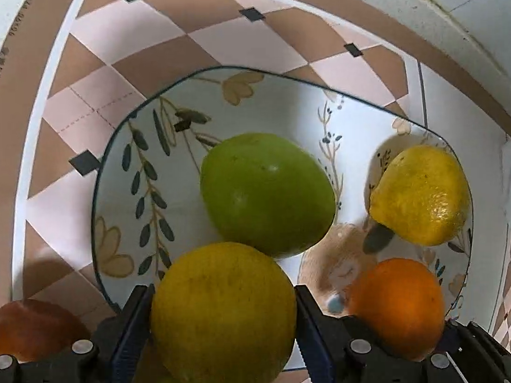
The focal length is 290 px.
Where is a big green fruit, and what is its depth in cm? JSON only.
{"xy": [267, 194], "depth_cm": 10.4}
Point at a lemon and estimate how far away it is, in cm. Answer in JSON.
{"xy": [420, 198], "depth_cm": 12.7}
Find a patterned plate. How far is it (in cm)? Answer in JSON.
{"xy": [150, 217], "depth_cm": 13.9}
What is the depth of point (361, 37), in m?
0.177
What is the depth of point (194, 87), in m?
0.129
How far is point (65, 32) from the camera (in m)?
0.135
